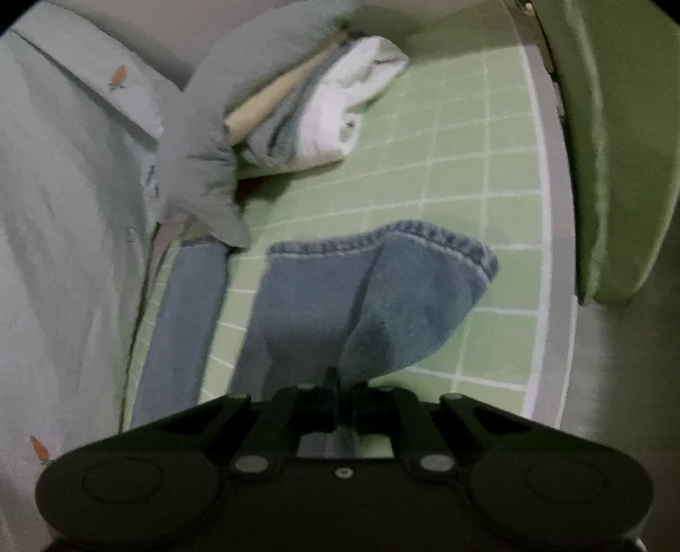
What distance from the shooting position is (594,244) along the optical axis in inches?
17.26

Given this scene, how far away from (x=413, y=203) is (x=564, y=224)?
107mm

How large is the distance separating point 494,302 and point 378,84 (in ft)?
0.88

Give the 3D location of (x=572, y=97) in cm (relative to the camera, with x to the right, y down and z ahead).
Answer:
(25.0, -22.2, 23.0)

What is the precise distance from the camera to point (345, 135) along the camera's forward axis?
0.27 meters

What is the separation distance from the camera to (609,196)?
313 mm

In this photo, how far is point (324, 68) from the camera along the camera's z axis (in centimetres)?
27.2

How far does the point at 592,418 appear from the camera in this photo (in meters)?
0.53

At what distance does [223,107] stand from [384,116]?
0.15 metres

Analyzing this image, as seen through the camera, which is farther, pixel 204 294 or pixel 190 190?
pixel 204 294

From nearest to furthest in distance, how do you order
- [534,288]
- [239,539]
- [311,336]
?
[239,539], [534,288], [311,336]

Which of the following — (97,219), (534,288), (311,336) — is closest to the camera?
(534,288)

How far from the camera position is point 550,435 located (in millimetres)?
60

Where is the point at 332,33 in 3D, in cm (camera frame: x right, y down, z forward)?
(-1.6, -28.0, 24.8)

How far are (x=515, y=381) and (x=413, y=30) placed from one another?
450 mm

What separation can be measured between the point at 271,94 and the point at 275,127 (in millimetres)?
38

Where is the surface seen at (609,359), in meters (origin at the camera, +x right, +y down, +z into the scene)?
(0.623, 0.148, 0.548)

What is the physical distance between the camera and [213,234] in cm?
30.8

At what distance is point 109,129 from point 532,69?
64.7 centimetres

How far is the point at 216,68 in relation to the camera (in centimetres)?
23.6

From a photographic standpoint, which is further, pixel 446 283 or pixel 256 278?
pixel 256 278

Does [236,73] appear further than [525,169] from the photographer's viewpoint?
Yes

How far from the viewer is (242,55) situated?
0.748ft
